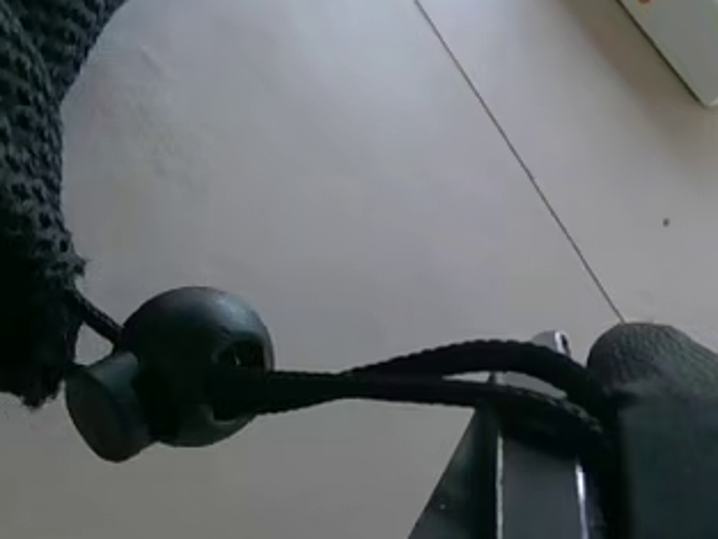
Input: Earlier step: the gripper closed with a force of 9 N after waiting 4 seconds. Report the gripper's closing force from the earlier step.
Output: 9 N
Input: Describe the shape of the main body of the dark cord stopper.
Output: Round, like a ball
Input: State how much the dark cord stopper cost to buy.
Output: I can't tell its price from the photo.
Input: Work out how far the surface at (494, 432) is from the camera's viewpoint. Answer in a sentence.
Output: It's about 71 mm away.
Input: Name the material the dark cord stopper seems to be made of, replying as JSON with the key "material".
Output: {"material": "plastic"}
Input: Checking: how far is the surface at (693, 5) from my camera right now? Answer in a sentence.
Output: The camera is 304 mm from the surface at (693, 5).
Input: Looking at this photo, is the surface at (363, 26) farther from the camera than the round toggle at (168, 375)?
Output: yes
